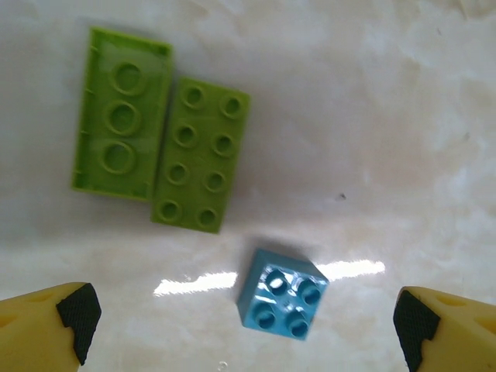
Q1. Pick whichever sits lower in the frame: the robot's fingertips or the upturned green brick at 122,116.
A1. the robot's fingertips

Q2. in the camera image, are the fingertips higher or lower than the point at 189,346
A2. higher

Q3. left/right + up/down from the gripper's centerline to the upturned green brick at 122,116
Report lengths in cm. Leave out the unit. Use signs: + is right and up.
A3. -5.0, 4.4

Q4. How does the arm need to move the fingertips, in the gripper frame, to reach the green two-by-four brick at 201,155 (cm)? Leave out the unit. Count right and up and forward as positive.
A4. -1.9, 2.7, 5.4

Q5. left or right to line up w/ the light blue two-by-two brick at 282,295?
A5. right

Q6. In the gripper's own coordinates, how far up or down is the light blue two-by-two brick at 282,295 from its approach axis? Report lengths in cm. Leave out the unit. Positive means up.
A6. -2.8

